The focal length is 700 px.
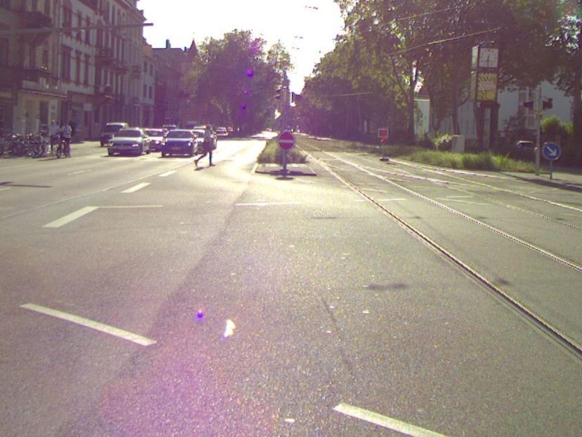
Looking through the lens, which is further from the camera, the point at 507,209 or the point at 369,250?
the point at 507,209

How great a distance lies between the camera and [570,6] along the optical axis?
43.8 m

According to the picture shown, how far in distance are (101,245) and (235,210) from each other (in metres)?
4.22

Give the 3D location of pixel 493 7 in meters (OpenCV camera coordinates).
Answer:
(16.77, -16.93, 58.78)

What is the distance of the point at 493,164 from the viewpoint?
31.6 m

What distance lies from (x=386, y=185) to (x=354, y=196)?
147 inches

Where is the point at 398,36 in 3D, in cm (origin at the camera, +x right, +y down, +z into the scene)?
(1173, -1915, 7658)

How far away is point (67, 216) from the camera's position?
35.3 feet

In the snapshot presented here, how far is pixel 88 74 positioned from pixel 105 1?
30.4ft

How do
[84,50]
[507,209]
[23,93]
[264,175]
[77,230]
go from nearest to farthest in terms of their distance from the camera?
[77,230]
[507,209]
[264,175]
[23,93]
[84,50]

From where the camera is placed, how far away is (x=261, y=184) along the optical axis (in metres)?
18.1

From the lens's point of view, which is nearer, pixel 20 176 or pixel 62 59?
pixel 20 176

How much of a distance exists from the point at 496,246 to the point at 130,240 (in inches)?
186

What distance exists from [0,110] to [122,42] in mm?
32898

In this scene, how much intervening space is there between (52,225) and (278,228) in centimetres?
320

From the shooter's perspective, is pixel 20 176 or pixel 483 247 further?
pixel 20 176

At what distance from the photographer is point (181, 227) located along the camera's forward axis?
10.0 metres

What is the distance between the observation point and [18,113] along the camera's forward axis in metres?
44.4

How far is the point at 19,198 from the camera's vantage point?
13.1m

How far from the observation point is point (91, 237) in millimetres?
8840

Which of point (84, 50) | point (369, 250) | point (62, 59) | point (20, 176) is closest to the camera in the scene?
point (369, 250)

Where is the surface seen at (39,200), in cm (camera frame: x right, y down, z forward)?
(-472, -32, 1287)

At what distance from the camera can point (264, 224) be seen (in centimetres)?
1060
